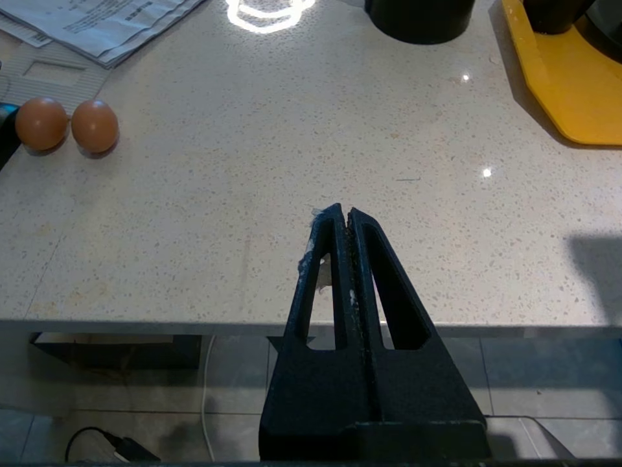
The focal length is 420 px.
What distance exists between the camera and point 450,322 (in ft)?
1.17

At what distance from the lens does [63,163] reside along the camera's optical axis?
1.442ft

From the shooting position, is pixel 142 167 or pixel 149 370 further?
pixel 149 370

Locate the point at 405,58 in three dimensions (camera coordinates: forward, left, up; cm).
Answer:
(52.5, -11.9, 22.1)

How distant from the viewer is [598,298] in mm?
371

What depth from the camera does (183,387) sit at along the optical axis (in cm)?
109.3

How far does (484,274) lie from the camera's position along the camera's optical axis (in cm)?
38.0

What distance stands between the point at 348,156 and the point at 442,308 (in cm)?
18.5

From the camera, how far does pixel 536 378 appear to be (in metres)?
1.14

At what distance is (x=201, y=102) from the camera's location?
1.587 feet

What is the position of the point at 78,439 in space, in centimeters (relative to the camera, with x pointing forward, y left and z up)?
(102.4, 58.7, -52.0)

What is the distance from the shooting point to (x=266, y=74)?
0.51 m

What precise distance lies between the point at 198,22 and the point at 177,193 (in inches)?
10.93

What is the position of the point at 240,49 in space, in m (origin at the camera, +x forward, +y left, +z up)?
(0.530, 0.090, 0.234)

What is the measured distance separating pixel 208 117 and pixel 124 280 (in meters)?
0.21

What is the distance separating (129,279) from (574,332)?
0.40 metres

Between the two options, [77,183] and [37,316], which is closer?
[37,316]

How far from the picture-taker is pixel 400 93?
494 mm

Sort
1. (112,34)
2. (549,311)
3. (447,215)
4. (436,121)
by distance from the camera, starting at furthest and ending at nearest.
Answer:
(112,34) > (436,121) > (447,215) > (549,311)

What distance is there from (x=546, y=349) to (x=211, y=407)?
943 millimetres

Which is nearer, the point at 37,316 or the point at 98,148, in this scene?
the point at 37,316

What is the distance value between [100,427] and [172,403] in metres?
0.18

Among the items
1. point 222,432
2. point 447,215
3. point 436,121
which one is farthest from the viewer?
point 222,432
